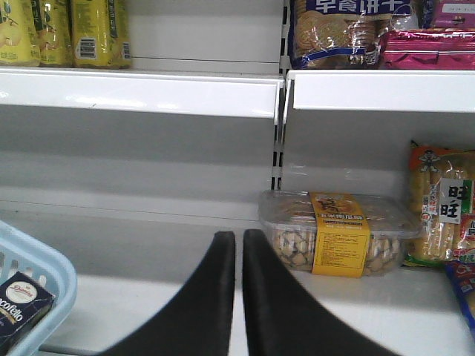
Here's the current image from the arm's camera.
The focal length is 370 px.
The lateral move that lines the hand up with the basket at [24, 254] is 20.5 cm to the left.
The gap from the gripper tips to the yellow label at [344, 233] is around 43.6 cm.
Depth-wise, along the approach, the basket at [24, 254] lies in front of the fingers by 20.8 cm.
